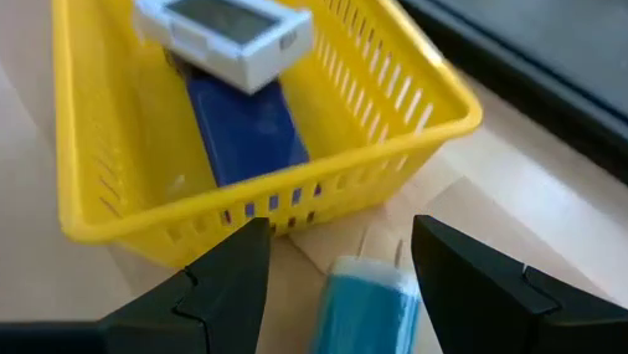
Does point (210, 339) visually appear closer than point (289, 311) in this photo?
Yes

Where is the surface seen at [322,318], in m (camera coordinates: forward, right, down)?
(0.110, 0.002, 0.038)

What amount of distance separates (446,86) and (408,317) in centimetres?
6.9

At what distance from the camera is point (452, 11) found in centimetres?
20.7

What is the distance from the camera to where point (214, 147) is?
14.0 cm

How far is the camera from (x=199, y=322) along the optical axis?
59 mm

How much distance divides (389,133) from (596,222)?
0.300 ft

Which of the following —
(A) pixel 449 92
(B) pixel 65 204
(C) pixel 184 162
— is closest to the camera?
(B) pixel 65 204

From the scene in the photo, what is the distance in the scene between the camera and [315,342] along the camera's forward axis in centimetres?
10.7

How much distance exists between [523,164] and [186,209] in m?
0.15

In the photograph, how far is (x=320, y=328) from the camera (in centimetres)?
10.9

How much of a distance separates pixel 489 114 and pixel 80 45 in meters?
0.17

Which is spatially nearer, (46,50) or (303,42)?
(303,42)

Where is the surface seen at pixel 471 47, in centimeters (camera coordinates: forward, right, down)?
(19.4, 7.6, -6.2)

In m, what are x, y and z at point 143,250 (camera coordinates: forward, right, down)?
(0.110, -0.046, 0.020)

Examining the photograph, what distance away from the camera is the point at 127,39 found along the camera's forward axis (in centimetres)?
20.0

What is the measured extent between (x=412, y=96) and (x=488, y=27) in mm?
91

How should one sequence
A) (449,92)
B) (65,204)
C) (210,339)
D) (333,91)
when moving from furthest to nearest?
(333,91)
(449,92)
(65,204)
(210,339)

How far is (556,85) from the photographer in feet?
0.59

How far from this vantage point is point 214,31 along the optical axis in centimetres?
14.1

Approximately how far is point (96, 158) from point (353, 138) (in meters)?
0.10

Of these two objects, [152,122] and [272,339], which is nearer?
[272,339]

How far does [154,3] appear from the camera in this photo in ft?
0.49
